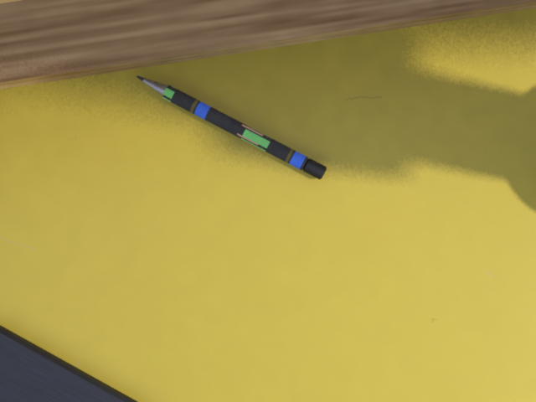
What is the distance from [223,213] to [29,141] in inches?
4.90

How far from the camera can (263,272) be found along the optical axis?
1.789 feet

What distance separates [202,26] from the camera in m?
0.538

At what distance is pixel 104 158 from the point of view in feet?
1.803

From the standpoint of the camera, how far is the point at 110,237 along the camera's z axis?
0.546m

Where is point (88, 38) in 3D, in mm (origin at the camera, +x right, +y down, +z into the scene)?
(-106, -95, 537)

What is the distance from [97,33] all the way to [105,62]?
0.018 m

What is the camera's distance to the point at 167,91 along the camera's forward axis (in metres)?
0.544

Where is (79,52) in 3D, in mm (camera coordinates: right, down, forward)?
(-110, -87, 536)

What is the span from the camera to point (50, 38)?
53.7 centimetres

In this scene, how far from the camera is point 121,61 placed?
1.758ft

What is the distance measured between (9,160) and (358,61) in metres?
0.219

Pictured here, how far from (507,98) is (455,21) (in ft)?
0.185

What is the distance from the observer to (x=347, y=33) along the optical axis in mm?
546

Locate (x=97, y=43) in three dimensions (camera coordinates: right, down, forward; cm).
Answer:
(-10.0, -9.3, 53.7)

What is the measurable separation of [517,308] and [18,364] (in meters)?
0.295

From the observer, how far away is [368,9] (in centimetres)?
53.9

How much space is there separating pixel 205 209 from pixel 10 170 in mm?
120
